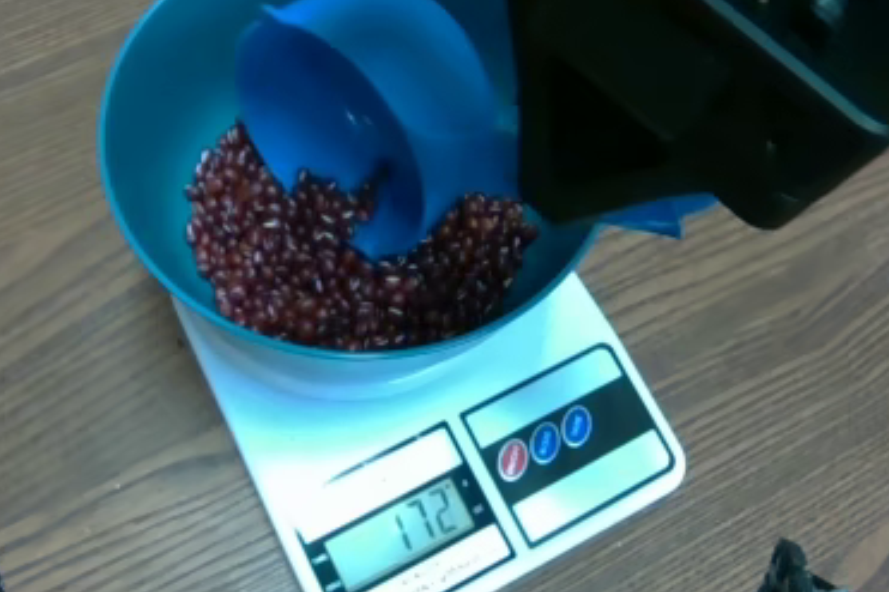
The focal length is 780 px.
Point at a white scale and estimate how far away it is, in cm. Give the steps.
Location: (432, 485)
Opposite edges: (257, 490), (604, 317)
Apparent span = sqrt((604 - 257)**2 + (490 - 317)**2) = 388 px
True span ~ 15.2 cm
Depth = focal length * true span / apparent span = 780 * 15.2 / 388 = 30.6 cm
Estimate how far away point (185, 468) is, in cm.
30.6
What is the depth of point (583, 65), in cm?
10.8
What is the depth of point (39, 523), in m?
0.29
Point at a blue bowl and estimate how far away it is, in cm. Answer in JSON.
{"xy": [173, 101], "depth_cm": 28.3}
